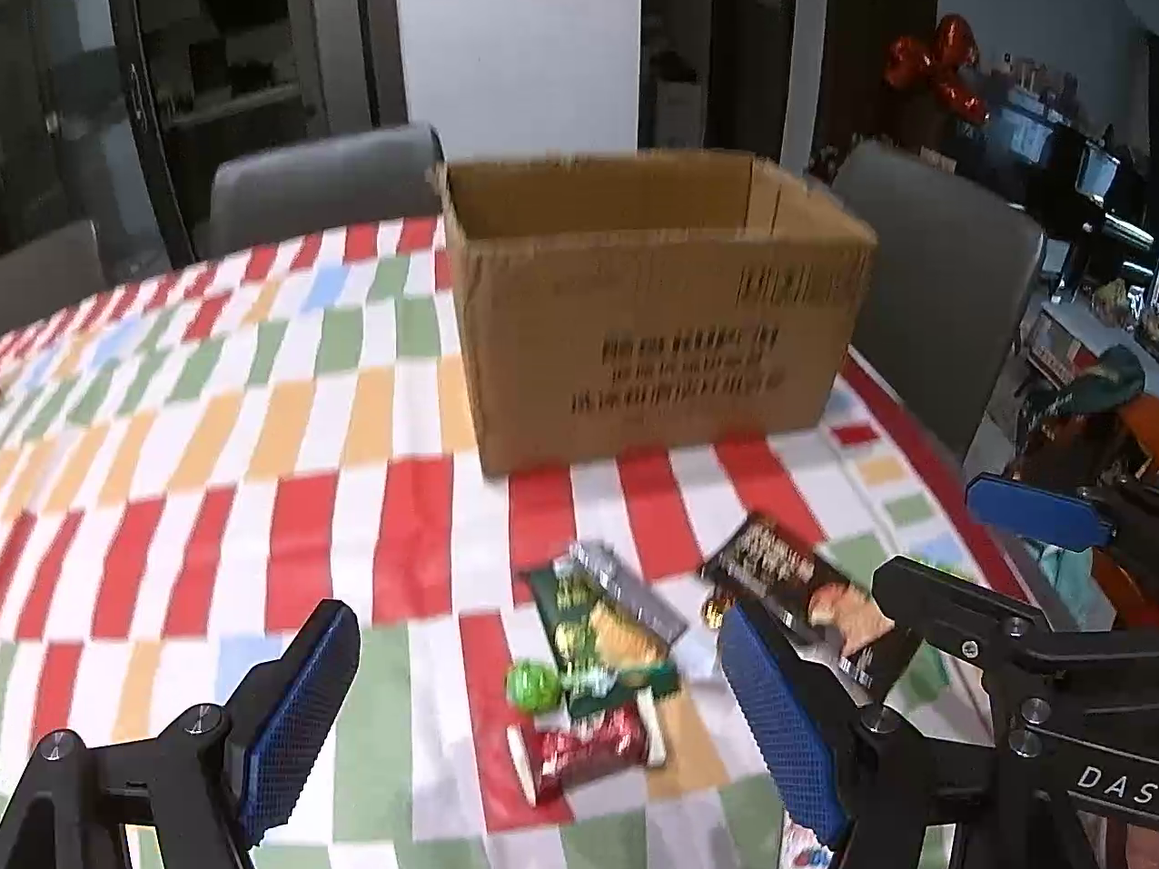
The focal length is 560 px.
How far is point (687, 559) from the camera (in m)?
0.29
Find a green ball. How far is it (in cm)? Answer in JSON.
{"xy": [531, 687], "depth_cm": 22.0}
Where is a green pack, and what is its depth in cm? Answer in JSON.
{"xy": [605, 646], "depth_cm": 24.6}
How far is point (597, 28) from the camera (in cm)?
107.1
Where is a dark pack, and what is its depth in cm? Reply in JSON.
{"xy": [799, 591], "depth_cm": 25.3}
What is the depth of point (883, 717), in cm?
7.2
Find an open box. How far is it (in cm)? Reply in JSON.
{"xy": [654, 313], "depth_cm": 26.4}
